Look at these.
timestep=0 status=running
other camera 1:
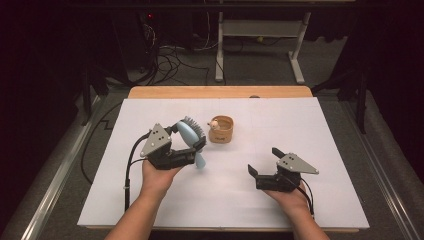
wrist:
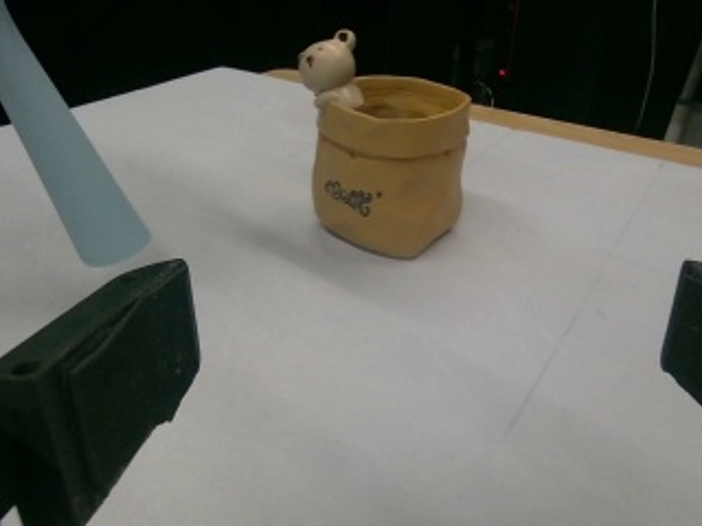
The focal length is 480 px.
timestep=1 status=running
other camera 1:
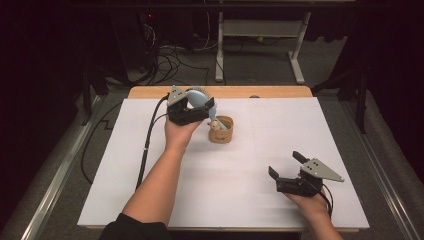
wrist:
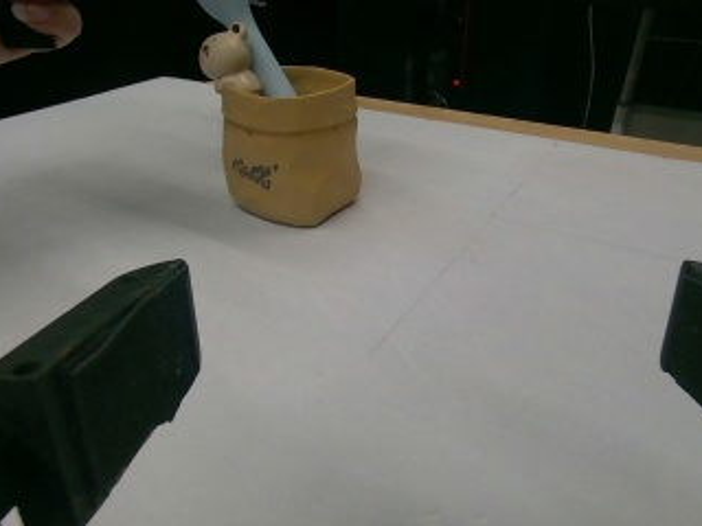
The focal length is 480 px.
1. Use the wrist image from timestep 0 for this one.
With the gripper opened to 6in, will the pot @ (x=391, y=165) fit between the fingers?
yep
